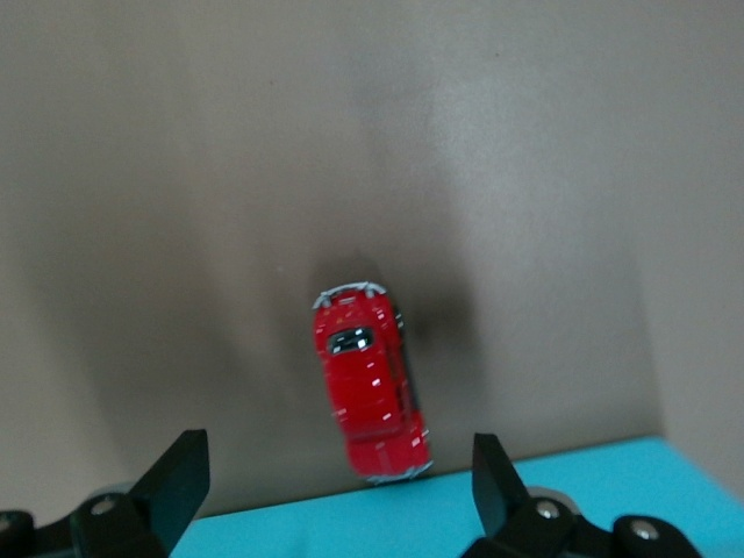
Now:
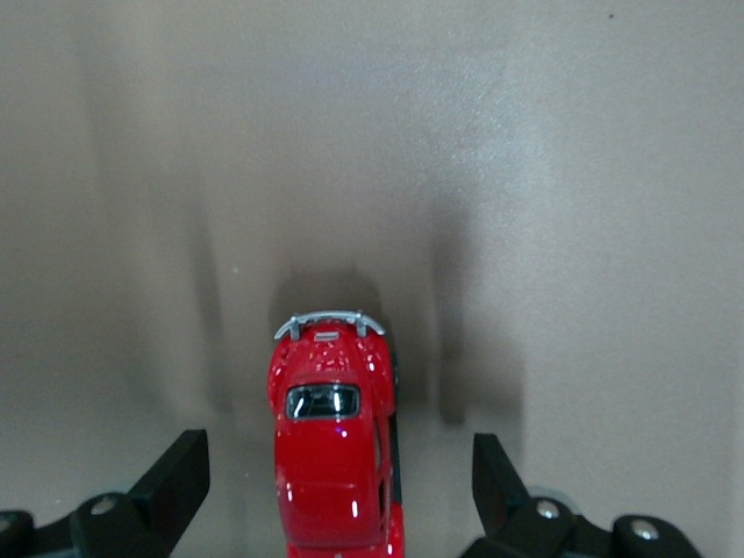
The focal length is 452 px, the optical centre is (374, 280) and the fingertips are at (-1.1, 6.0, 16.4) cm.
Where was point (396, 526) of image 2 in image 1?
[418, 425]
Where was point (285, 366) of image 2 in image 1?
[323, 326]
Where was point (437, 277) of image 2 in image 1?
[414, 249]
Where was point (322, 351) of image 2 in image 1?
[345, 311]
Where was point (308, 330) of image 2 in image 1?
[334, 299]
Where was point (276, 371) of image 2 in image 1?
[318, 330]
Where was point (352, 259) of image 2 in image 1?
[357, 248]
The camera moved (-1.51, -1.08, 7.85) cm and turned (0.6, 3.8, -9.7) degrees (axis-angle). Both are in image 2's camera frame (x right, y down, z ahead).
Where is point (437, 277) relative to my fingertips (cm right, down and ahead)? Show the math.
Same point in image 1: (414, 249)
Lens distortion: small
Corrected for the turn = (414, 249) rotated by (-0.6, -3.8, 9.7) degrees = (388, 258)
Disparity in x = 388 - 437 = -49 px
Pixels from centre = 388 - 374 = 14 px
Depth = (focal length × move right - pixels from centre × move ahead) / disparity = (452 × (-1.51) - 14 × 7.85) / (-49) = (-682.52 - 109.9) / (-49) = -792.42 / (-49) = 16.2 cm
Right of the camera = (x - centre x) × depth / focal length = (437 - 374) × 16.2 / 452 = 2.3 cm
Down from the camera = (y - centre y) × depth / focal length = (277 - 280) × 16.2 / 452 = -0.1 cm
Offset = (right, down, depth) - fingertips = (2.3, -0.1, 16.2) - (-1.1, 6.0, 16.4) = (3.4, -6.1, -0.2) cm
If I closed now, would that point be between the fingertips? no
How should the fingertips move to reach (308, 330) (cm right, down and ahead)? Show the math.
Same point in image 1: (334, 299)
Lens distortion: small
Corrected for the turn = (334, 299) rotated by (-0.6, -3.8, 9.7) degrees = (301, 294)
Disparity in y = 294 - 330 = -36 px
Pixels from centre = 294 - 280 = 14 px
Depth = (focal length × move down - pixels from centre × move ahead) / disparity = (452 × (-1.08) - 14 × 7.85) / (-36) = (-488.16 - 109.9) / (-36) = -598.06 / (-36) = 16.6 cm
Right of the camera = (x - centre x) × depth / focal length = (308 - 374) × 16.6 / 452 = -2.4 cm
Down from the camera = (y - centre y) × depth / focal length = (330 - 280) × 16.6 / 452 = 1.8 cm
Offset = (right, down, depth) - fingertips = (-2.4, 1.8, 16.6) - (-1.1, 6.0, 16.4) = (-1.3, -4.2, 0.2) cm
If I closed now, would that point be between the fingertips? no
